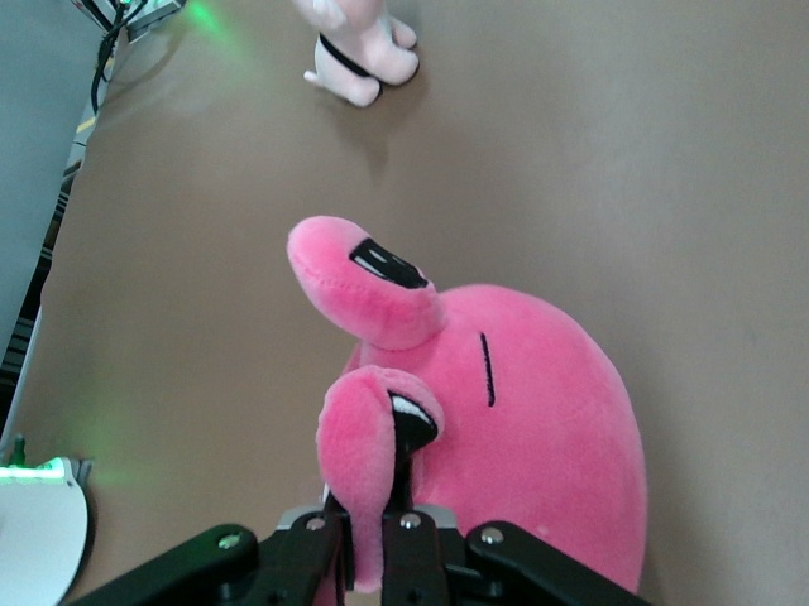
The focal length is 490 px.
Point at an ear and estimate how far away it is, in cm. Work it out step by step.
Location: (369, 291)
Opposite edges: (289, 234), (431, 335)
Size in pixels = √((431 − 289)² + (335 − 234)²) = 174 px
Physical size ≈ 5.9 cm
Distance = focal length × physical size ÷ size in pixels = 490 × 5.9 ÷ 174 = 16.6 cm
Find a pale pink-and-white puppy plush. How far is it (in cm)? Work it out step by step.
Location: (363, 53)
Opposite edges: (315, 53), (415, 53)
Size in pixels = 415 − 315 = 100 px
Physical size ≈ 11.2 cm
Distance = focal length × physical size ÷ size in pixels = 490 × 11.2 ÷ 100 = 54.9 cm
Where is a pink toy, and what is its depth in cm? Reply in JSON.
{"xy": [523, 403], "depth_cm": 16.9}
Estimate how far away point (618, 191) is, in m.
0.40
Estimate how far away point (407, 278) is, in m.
0.16
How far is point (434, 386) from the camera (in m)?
0.17
